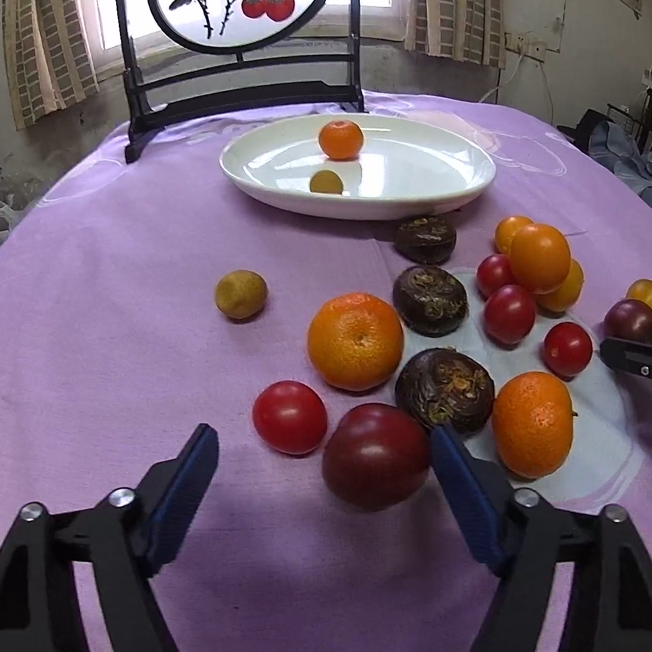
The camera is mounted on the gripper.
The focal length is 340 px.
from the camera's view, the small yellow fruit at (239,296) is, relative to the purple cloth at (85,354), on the right.
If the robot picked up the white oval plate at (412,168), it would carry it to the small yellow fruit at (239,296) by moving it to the left in the frame.
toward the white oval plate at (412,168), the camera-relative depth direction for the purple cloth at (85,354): farther
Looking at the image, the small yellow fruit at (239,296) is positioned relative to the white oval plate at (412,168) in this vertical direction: down.
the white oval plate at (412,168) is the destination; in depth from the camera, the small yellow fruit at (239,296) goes farther
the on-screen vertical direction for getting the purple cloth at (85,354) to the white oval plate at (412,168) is up
